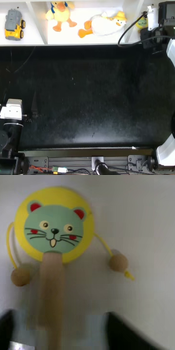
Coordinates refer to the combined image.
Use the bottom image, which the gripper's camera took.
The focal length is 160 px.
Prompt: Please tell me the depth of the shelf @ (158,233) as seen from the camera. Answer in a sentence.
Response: The depth is 12.9 cm.

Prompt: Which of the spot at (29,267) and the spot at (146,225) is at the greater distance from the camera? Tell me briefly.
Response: The spot at (146,225), by depth.

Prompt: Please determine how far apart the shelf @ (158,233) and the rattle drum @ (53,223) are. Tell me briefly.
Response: Around 7.8 cm.

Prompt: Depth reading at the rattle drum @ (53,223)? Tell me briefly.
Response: About 10.6 cm from the camera.

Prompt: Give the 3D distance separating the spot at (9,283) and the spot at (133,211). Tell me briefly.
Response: Estimated: 10.3 cm.

